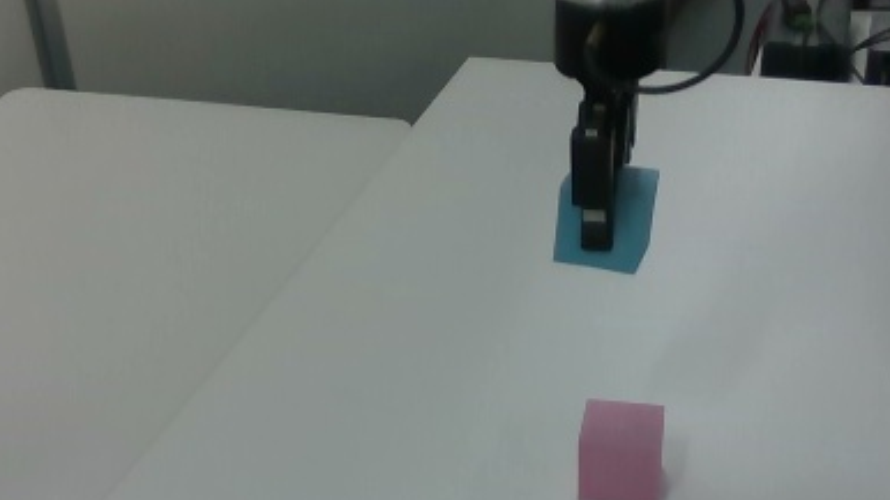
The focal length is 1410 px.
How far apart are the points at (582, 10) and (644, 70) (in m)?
0.059
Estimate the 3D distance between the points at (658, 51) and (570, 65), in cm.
6.0
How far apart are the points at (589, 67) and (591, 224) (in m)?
0.113
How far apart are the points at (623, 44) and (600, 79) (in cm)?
2.7
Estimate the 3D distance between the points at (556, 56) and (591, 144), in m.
0.072
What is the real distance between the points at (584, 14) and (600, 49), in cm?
2.5
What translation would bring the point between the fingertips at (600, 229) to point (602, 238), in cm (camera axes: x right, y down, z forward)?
-0.4, 1.2, -3.4
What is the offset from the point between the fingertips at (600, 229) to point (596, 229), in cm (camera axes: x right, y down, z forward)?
-1.0, 0.6, -4.3
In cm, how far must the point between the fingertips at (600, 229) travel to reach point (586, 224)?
4.6
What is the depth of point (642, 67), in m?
0.948
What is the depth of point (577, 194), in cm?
97.5
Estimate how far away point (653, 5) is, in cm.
94.7
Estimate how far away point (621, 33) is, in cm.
93.0
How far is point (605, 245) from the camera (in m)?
1.018
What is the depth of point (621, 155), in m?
0.981
